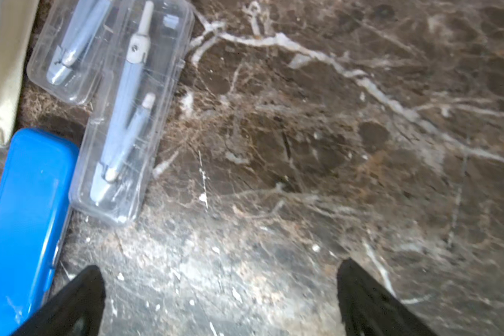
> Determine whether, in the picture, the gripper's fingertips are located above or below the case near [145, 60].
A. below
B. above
A
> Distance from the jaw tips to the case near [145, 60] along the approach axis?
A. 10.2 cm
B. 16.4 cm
A
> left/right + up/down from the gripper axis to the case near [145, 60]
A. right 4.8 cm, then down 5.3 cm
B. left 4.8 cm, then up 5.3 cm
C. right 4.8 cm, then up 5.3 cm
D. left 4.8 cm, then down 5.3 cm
B
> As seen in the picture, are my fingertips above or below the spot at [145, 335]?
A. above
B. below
A
